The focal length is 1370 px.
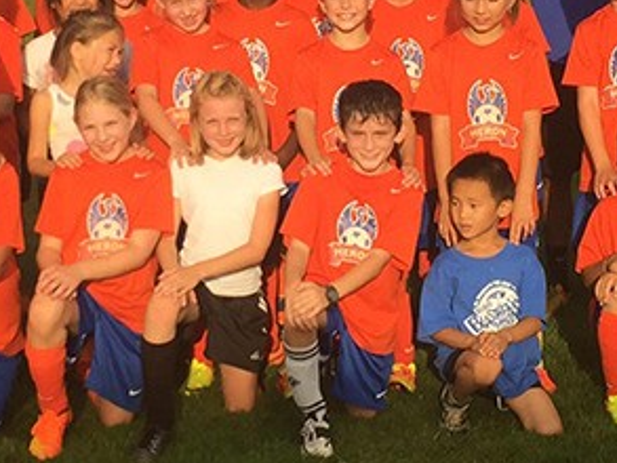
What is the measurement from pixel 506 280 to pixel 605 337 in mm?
456

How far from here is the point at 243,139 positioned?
5.65 m

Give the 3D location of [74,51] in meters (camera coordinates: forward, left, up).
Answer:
(5.96, 1.03, 0.79)

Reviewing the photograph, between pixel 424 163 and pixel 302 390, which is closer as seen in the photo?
pixel 302 390

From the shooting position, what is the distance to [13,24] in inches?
282

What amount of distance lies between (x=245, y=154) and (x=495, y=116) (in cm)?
117

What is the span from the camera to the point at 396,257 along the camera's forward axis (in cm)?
577

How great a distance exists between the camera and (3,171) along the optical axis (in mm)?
5440

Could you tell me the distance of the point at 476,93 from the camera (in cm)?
605

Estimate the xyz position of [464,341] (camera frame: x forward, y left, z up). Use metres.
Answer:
(5.61, -0.63, -0.45)

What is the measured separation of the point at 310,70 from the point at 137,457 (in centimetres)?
188

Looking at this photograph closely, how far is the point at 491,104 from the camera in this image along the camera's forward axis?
6.05m

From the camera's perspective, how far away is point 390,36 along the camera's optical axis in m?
6.47

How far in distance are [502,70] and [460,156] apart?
1.46 feet

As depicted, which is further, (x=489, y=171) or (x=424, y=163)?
(x=424, y=163)

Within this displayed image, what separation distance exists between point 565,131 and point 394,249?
189 centimetres

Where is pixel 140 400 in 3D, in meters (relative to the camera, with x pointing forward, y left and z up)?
(5.79, 0.71, -0.71)

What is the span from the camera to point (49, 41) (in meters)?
6.62

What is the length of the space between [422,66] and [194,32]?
3.57ft

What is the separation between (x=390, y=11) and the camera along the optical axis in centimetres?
652
